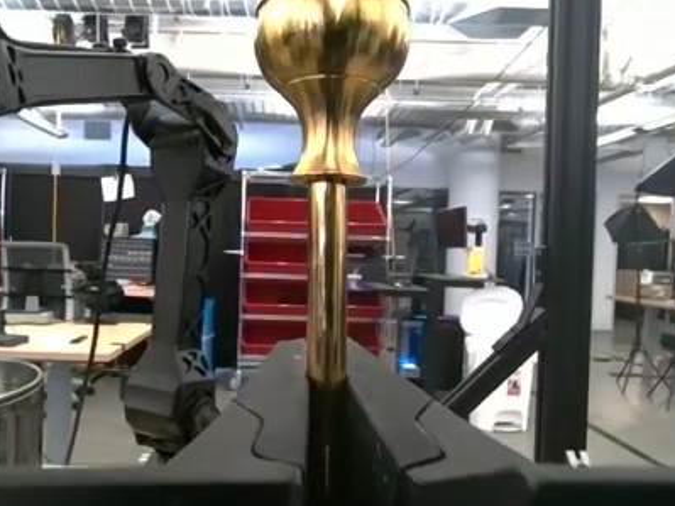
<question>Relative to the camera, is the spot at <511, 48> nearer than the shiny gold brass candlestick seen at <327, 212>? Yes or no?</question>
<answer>No</answer>
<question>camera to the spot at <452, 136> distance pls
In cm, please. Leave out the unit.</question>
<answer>488.9</answer>
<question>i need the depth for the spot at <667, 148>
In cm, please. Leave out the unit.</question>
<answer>495.0</answer>
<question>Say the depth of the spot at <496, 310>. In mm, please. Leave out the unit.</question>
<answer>3799</answer>
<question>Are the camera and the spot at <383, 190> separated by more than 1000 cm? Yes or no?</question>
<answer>No</answer>
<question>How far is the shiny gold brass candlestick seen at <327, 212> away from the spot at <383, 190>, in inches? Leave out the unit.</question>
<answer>190.1</answer>
